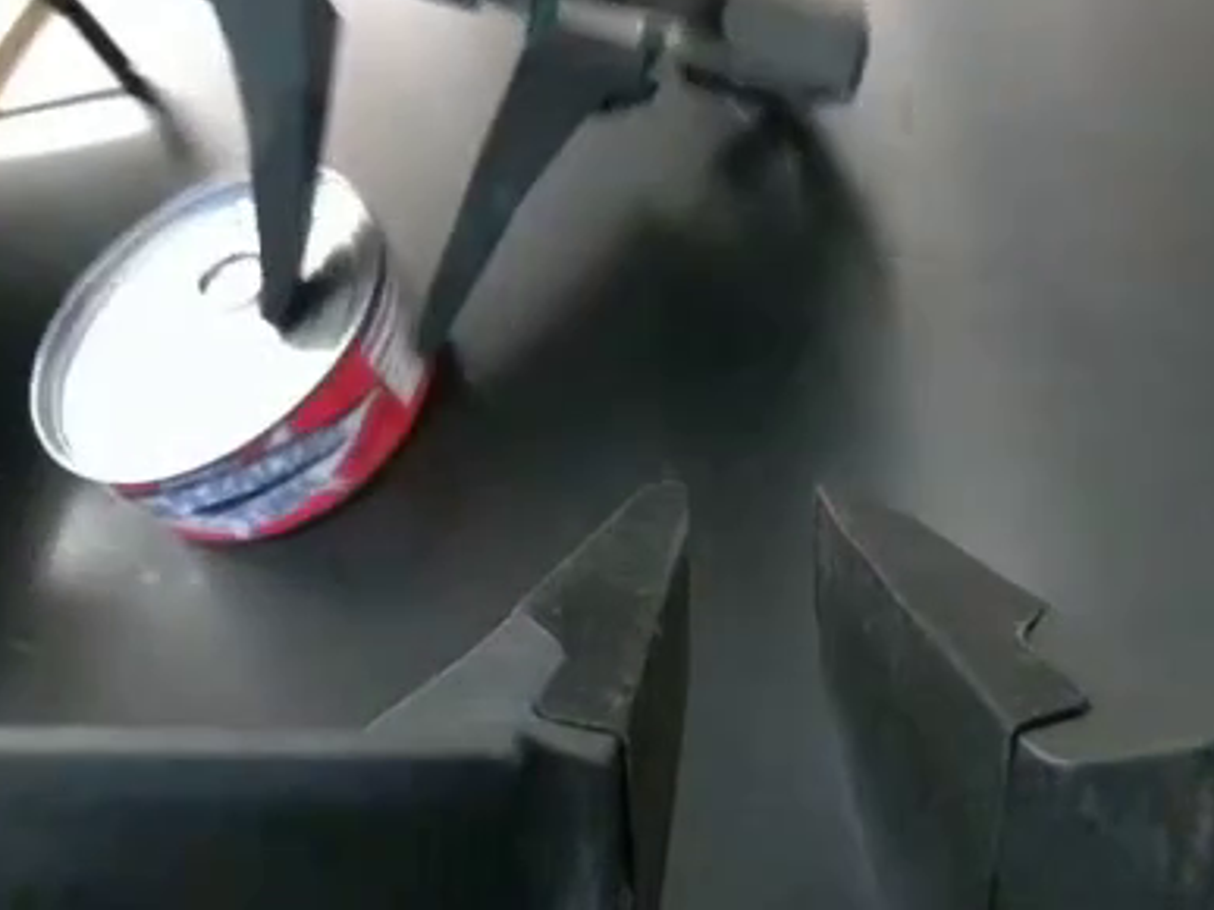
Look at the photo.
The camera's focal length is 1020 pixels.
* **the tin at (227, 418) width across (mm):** 80
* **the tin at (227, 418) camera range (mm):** 205
